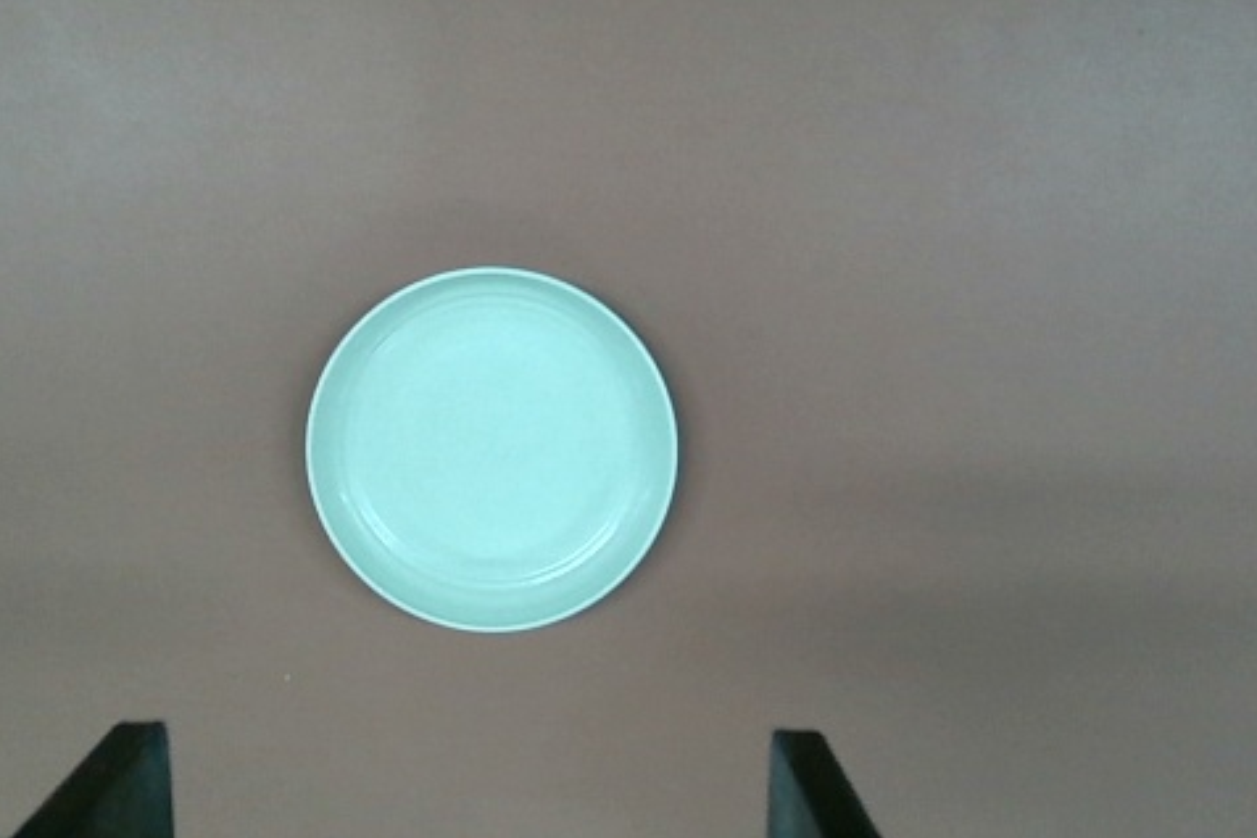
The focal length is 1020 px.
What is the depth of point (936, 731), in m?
0.59
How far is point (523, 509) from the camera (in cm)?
57.2
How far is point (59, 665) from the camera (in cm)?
59.7
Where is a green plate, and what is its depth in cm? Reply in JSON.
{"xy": [491, 428], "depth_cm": 56.6}
